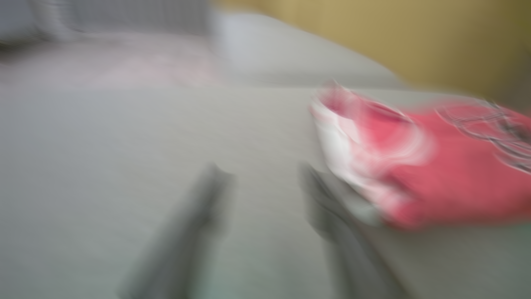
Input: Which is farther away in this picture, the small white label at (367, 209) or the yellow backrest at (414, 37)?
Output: yellow backrest
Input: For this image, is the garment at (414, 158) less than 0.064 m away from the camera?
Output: Nope
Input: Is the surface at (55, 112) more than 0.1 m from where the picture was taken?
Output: Yep
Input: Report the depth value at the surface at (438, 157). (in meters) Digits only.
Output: 0.15
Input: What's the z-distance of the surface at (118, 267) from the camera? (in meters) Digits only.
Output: 0.11
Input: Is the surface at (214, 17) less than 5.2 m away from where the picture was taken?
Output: Yep
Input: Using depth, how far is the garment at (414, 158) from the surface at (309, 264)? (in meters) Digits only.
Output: 0.11
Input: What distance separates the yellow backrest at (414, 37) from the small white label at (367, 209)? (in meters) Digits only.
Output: 0.80
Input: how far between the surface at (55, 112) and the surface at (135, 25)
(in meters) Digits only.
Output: 3.59
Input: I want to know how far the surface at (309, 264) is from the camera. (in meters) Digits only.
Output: 0.12
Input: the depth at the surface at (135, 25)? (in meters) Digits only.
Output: 2.82
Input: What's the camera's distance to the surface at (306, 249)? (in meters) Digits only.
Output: 0.13
